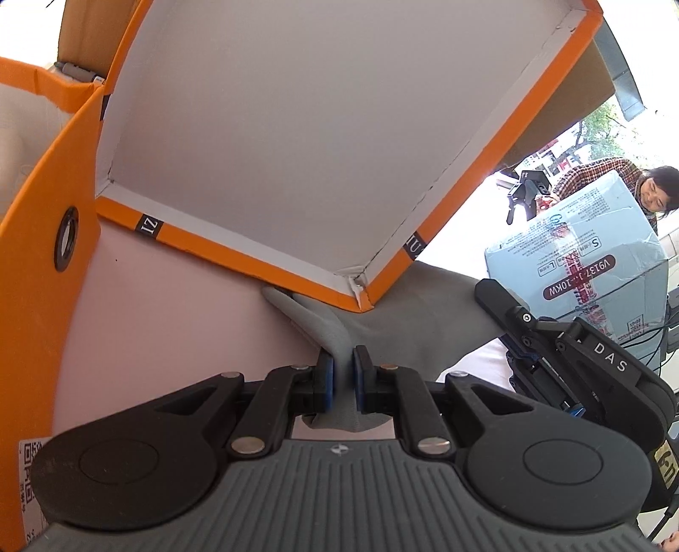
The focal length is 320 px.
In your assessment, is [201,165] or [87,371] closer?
[87,371]

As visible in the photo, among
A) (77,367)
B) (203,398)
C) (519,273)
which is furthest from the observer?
(519,273)

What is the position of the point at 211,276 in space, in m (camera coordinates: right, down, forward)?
(-0.084, -0.001, 0.194)

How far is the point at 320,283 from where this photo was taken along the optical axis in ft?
0.733

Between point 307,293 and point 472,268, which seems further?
point 472,268

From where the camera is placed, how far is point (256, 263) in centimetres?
20.6

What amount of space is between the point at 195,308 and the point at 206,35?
15.6cm

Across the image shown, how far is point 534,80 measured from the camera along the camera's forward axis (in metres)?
0.139

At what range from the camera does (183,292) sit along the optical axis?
17.6 cm

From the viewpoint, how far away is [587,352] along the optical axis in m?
0.126

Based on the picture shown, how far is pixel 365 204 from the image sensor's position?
0.667 ft

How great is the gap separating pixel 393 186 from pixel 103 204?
18.8 centimetres

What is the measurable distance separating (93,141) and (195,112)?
0.066 m

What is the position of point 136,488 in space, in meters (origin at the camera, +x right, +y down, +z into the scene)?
(-0.038, 0.039, 0.040)

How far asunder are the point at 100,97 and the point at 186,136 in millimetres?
75

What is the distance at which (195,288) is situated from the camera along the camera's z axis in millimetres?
183

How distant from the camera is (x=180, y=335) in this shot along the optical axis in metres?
0.163

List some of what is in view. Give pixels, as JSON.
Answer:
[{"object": "grey cloth", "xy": [407, 314]}]
